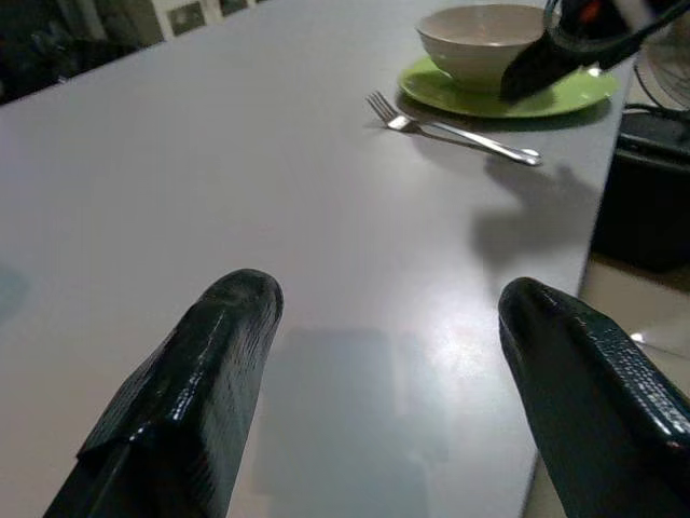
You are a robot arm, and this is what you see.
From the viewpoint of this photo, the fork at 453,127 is 40 centimeters away.
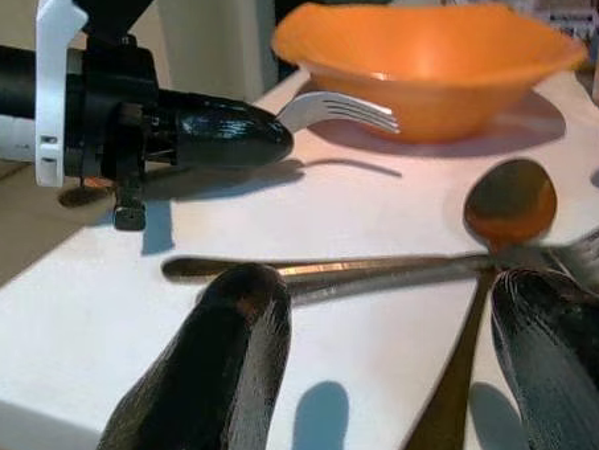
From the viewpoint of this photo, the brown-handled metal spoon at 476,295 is 20 centimeters away.
